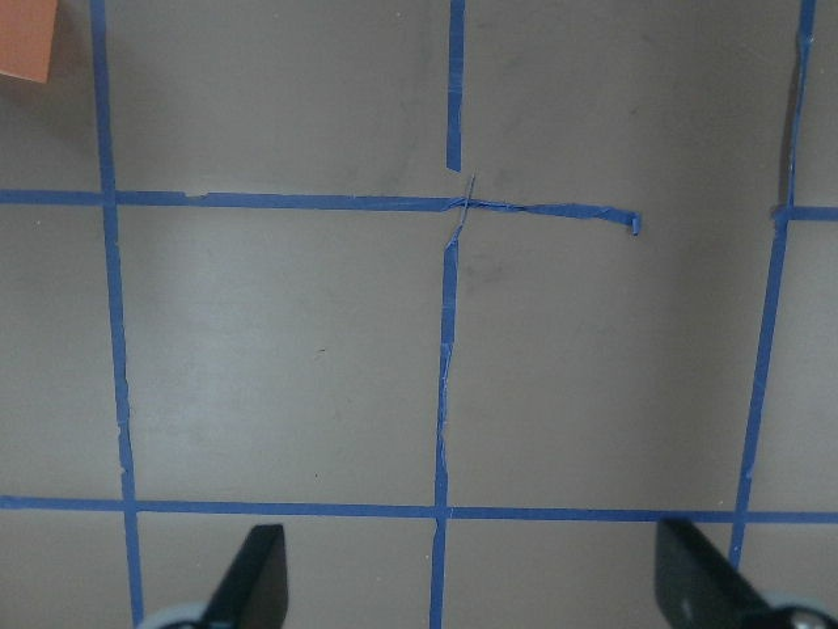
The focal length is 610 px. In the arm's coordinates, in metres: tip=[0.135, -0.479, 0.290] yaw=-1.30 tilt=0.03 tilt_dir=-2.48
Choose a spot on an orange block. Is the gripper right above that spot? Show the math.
Orange block: at (28, 20)
Going straight down, the gripper lands at: (437, 343)
Error right in the picture ≈ -0.255 m
Error up in the picture ≈ 0.222 m
Picture right, in the arm's axes = (cos(yaw), sin(yaw)) = (cos(-1.30), sin(-1.30)) = (0.267, -0.964)
Picture up, in the arm's axes = (-sin(yaw), cos(yaw)) = (0.964, 0.267)
Move = error right * picture right + error up * picture up = -0.255 * (0.267, -0.964) + 0.222 * (0.964, 0.267) = (0.146, 0.305) m
Goal = tip + move = (0.135, -0.479) + (0.146, 0.305) = (0.281, -0.174) m
Distance to move = sqrt(0.146^2 + 0.305^2) = 0.338 m
Lined up (within 0.02 m)? 0.338 >= 0.02, so no
